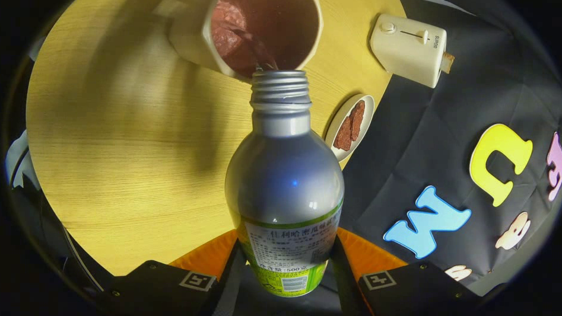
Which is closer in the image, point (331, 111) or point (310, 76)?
point (310, 76)

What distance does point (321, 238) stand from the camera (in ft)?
0.30

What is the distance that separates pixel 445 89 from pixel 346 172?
0.55 metres

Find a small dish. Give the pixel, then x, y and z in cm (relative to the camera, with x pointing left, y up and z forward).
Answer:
(350, 126), at (-17.9, 9.3, 47.4)

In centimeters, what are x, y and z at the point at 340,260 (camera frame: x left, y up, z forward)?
(-3.5, -7.2, 9.8)

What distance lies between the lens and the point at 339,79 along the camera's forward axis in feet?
1.16

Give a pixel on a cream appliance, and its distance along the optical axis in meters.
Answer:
(410, 48), 0.272 meters

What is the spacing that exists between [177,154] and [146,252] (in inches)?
10.68

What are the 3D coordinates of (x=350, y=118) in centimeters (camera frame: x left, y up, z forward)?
(-17.3, 11.4, 45.5)

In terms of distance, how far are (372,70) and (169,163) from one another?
0.51 m

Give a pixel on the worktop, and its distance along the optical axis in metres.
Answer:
(126, 168), 0.194 metres

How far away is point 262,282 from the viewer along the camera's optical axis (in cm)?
12.6

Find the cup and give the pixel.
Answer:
(262,24)

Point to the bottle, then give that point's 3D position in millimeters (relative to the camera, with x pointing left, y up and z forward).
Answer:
(284, 181), at (-1, -11, 78)

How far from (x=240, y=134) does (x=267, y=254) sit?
0.703 ft

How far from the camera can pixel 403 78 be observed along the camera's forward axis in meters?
0.57

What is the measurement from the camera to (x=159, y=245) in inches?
11.45

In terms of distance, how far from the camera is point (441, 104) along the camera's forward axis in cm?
49.7

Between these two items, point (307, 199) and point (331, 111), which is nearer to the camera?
point (307, 199)

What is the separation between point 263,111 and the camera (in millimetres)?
81

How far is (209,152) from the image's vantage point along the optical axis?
0.856 feet
